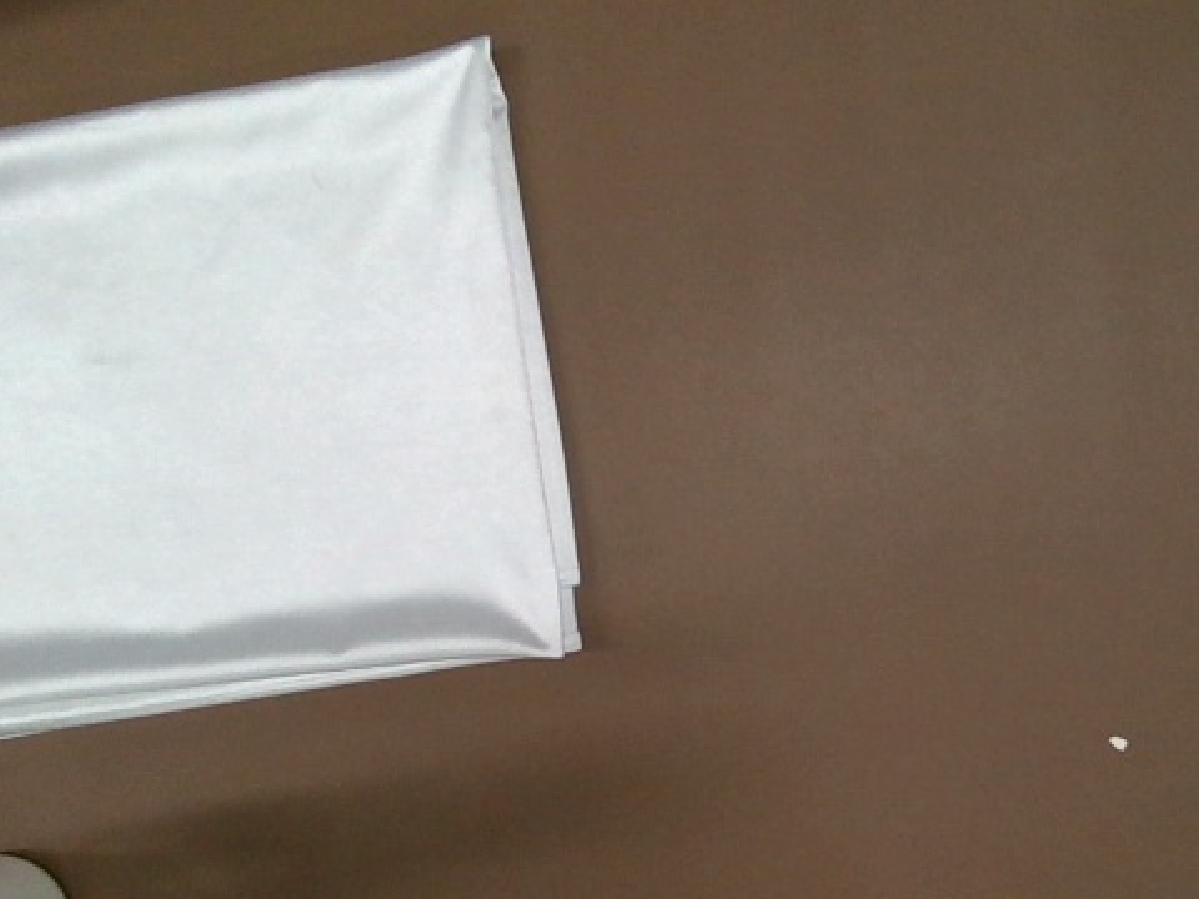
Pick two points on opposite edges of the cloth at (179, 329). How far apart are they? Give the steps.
Physical size ≈ 35.2 cm
Edges: (145, 106), (235, 698)
Apparent size = √((235 − 145)² + (698 − 106)²) = 599 px
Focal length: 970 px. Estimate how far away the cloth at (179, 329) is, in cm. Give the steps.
Distance from the camera = focal length × physical size ÷ apparent size = 970 × 35.2 ÷ 599 = 57.0 cm
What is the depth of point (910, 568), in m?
0.56
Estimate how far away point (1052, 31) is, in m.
0.54
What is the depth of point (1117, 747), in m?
0.56
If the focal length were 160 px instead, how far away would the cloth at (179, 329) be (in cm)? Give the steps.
Distance from the camera = focal length × physical size ÷ apparent size = 160 × 35.2 ÷ 599 = 9.4 cm
